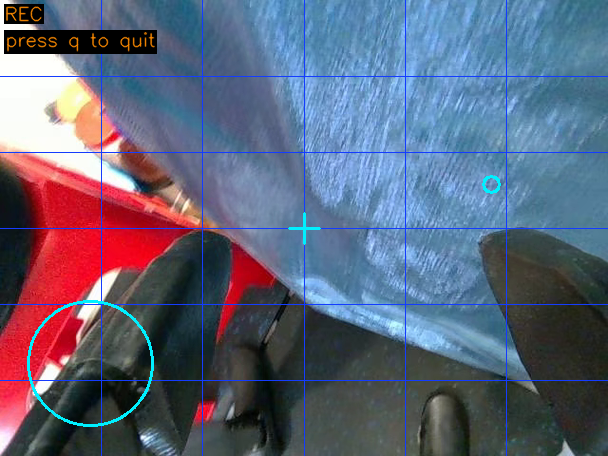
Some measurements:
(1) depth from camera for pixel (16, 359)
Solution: 0.336 metres
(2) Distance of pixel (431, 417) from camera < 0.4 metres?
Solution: No
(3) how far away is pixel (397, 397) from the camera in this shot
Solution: 0.618 metres
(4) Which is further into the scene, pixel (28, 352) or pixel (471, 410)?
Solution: Pixel (471, 410)
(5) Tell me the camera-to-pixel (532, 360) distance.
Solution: 0.083 metres
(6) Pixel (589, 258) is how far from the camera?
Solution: 0.074 metres
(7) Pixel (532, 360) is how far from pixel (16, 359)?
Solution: 0.405 metres
